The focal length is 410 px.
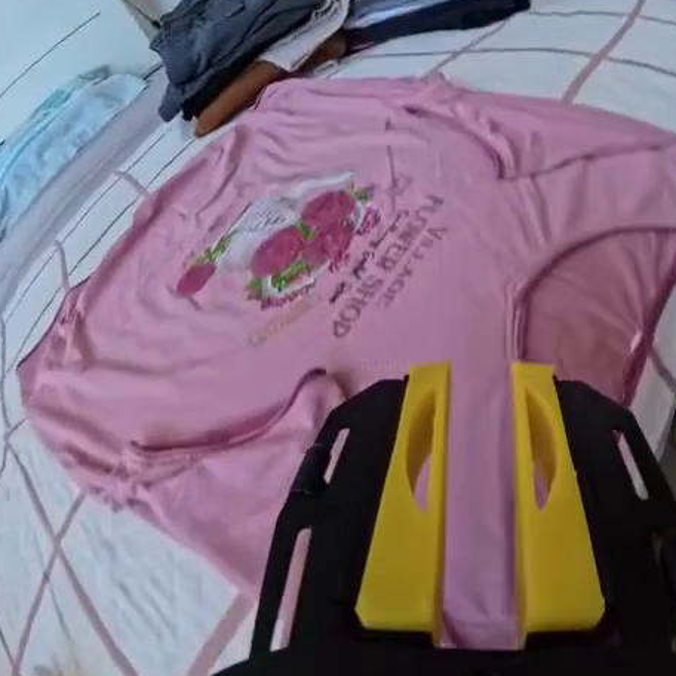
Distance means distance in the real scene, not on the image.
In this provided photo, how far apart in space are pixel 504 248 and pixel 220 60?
25.19 inches

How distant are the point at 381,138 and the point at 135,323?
0.328 m

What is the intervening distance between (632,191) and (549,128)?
0.114m

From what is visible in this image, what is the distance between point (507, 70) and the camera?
17.27 inches

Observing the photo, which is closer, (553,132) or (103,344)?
(553,132)

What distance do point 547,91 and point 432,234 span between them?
0.262 m

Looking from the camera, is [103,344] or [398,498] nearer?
[398,498]

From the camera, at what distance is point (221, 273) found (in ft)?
1.331

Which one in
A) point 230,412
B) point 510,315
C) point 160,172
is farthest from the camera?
point 160,172

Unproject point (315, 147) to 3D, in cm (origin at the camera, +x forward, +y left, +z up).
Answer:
(47.7, 3.7, 22.5)

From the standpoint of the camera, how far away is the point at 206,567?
0.816ft

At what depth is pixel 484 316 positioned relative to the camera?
25.3 centimetres

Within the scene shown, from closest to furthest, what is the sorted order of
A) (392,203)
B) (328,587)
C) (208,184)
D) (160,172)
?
(328,587)
(392,203)
(208,184)
(160,172)

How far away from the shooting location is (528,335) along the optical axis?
234mm

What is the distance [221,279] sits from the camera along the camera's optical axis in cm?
40.0

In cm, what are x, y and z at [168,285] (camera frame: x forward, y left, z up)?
(44.6, 18.7, 5.8)

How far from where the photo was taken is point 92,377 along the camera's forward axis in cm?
43.2

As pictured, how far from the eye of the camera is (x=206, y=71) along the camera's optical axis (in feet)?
2.135

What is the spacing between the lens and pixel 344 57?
2.280 ft

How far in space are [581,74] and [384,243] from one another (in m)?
0.343

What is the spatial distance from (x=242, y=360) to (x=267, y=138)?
1.246ft

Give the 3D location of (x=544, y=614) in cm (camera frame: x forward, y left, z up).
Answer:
(5.1, -3.0, -4.5)

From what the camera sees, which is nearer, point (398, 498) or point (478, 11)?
point (398, 498)
